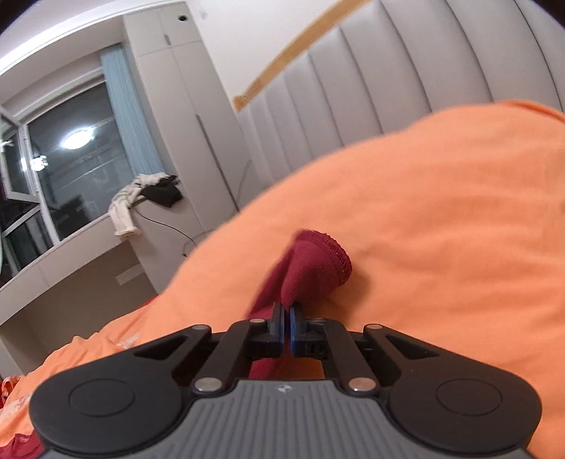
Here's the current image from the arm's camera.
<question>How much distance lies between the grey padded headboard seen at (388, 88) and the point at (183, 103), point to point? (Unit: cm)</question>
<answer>139.5 centimeters</answer>
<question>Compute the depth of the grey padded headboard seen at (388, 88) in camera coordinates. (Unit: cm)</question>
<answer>47.4 centimeters</answer>
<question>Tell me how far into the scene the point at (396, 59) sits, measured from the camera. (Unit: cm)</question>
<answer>41.8 centimeters</answer>
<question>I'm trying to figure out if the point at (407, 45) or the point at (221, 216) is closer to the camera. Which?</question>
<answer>the point at (407, 45)</answer>
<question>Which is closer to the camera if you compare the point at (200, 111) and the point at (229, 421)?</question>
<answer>the point at (229, 421)</answer>
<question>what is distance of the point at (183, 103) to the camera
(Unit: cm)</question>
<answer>140.3 centimeters</answer>
